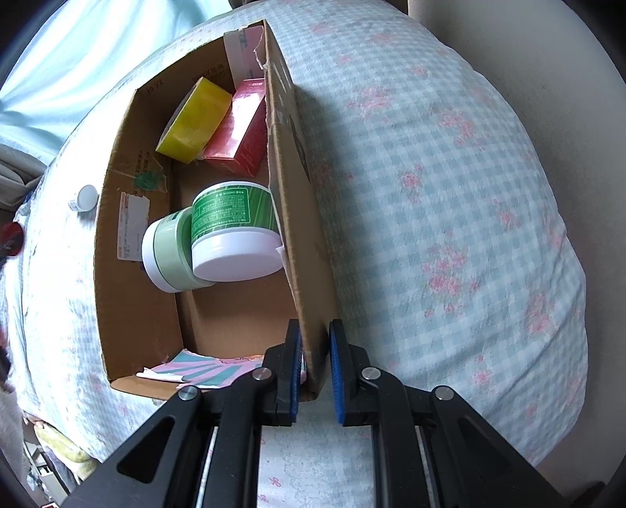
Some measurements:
The depth of the point at x=493, y=114 is twenty centimetres.
Looking through the camera, the point at x=471, y=355 is about seventeen centimetres away.
The image puts the point at x=207, y=278 at a depth of eighteen centimetres.
The point at x=292, y=440 and the point at x=357, y=234 are twenty centimetres apart.
The range from the camera to the point at x=146, y=301 is eighteen centimetres.
The point at x=290, y=313 lies at roughly twenty centimetres from the camera.
Measured from the camera, the point at x=292, y=440 is nineteen centimetres away.
The distance from the camera to the point at x=357, y=234 is twenty-one centimetres.
